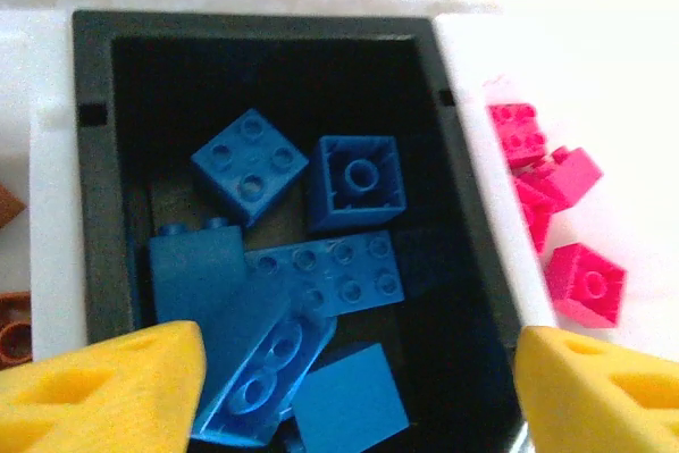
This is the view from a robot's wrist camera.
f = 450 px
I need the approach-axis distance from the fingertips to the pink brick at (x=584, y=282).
About 10.7 centimetres.
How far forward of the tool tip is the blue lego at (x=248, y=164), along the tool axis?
8.5 centimetres.
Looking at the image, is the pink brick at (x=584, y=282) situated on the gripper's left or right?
I'd say right.
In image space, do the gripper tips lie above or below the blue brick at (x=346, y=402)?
The gripper tips appear above the blue brick at (x=346, y=402) in the picture.
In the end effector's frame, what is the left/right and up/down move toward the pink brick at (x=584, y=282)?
The alignment correction needed for the pink brick at (x=584, y=282) in the end effector's frame is 11.1 centimetres to the right and 6.8 centimetres down.
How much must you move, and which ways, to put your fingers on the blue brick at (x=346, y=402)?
0.4 centimetres to the left, 6.8 centimetres down and 3.9 centimetres forward to reach the blue brick at (x=346, y=402).
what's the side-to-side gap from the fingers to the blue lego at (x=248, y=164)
That's 4.2 centimetres to the left.
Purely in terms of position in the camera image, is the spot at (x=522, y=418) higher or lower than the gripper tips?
The spot at (x=522, y=418) is lower in the camera image.
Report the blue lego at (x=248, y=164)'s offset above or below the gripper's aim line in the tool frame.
A correction of 0.5 centimetres up.
